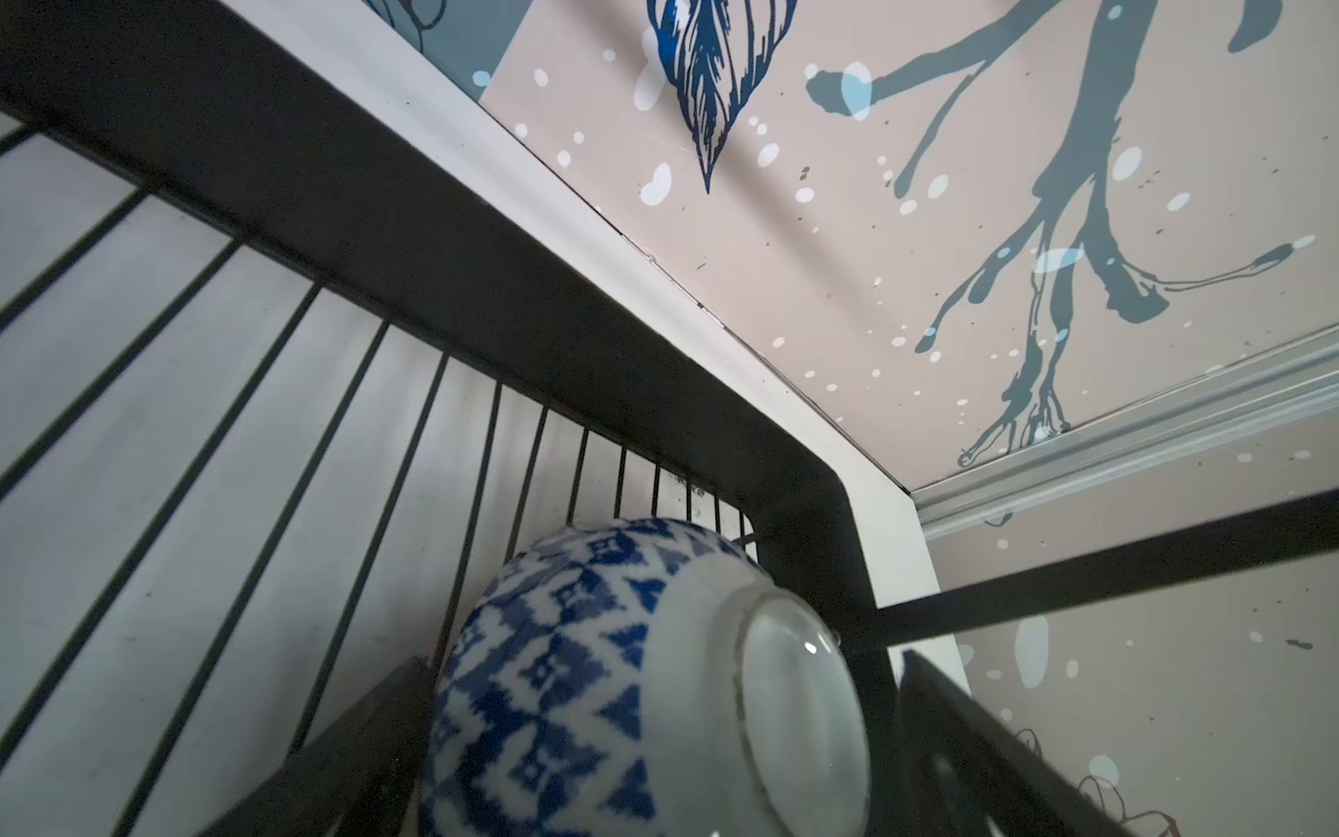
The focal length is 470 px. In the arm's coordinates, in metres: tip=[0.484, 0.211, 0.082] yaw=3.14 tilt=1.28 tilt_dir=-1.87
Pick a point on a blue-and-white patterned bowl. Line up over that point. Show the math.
Blue-and-white patterned bowl: pixel (580, 697)
Going straight down, the gripper lands at: (668, 681)
Error right in the image: about -0.017 m
Error up in the image: about -0.004 m
Image right, in the arm's axes = (cos(yaw), sin(yaw)) = (cos(3.14), sin(3.14)) = (-1.000, 0.002)
Image up, in the arm's axes = (-sin(yaw), cos(yaw)) = (-0.002, -1.000)
Move = error right * image right + error up * image up = -0.017 * (-1.000, 0.002) + (-0.004) * (-0.002, -1.000) = (0.017, 0.004) m
New position = tip + move = (0.484, 0.211) + (0.017, 0.004) = (0.501, 0.215) m
Length of the move = sqrt(0.017^2 + 0.004^2) = 0.017 m
Lined up already (within 0.02 m)? 0.017 < 0.02, so yes
